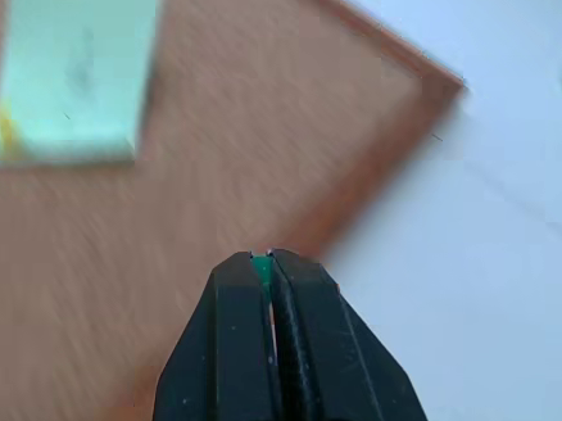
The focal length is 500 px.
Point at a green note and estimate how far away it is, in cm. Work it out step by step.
Location: (81, 17)
Edge pixels: (2, 53), (148, 78)
Span in pixels = √((148 - 2)² + (78 - 53)²) = 148 px
True span ≈ 5.1 cm
Distance from the camera = focal length × true span / span in pixels = 500 × 5.1 / 148 = 17.2 cm
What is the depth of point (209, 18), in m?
0.241
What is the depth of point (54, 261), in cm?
15.5
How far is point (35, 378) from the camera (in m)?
0.136
